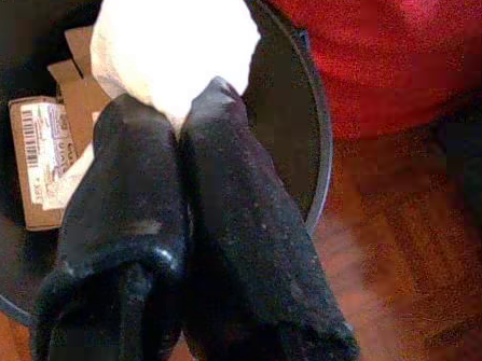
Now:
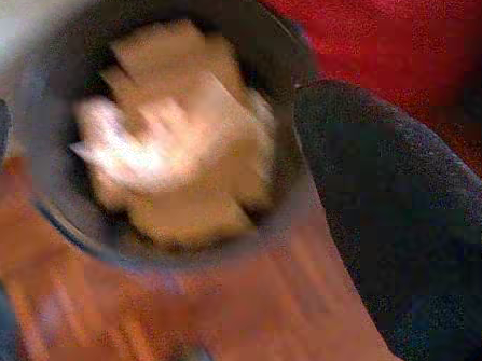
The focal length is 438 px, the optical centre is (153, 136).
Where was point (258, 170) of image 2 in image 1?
hidden
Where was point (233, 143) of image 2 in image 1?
hidden
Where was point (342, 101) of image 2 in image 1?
on the gripper
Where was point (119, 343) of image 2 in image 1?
out of view
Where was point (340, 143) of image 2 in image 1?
on the gripper
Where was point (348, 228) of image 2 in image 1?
on the gripper
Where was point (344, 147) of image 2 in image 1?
on the gripper
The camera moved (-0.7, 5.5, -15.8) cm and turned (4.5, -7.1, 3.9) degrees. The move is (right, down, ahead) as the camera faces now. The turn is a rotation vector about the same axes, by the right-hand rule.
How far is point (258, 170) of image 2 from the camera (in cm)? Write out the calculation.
In image 1: hidden, so can't triangulate
Estimated depth ~ 54.1 cm
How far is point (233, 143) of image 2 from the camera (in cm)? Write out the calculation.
In image 1: hidden, so can't triangulate
Estimated depth ~ 55.9 cm
